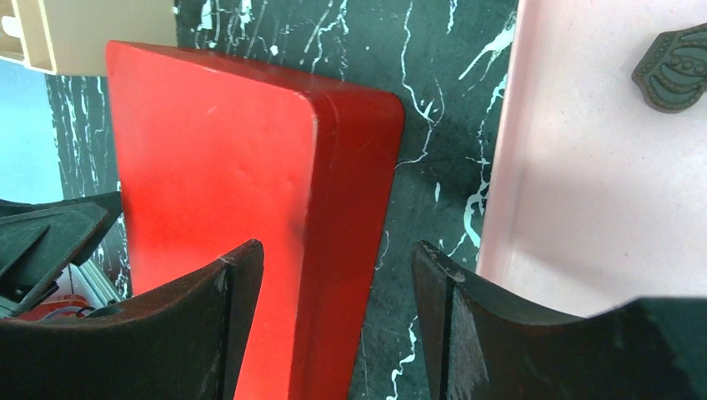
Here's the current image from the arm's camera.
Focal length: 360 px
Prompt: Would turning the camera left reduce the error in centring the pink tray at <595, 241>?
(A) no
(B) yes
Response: (A) no

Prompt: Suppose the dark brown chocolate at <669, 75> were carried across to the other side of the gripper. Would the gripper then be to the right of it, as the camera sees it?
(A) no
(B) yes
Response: (B) yes

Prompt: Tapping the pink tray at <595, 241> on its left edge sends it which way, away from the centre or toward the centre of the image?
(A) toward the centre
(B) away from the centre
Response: (B) away from the centre

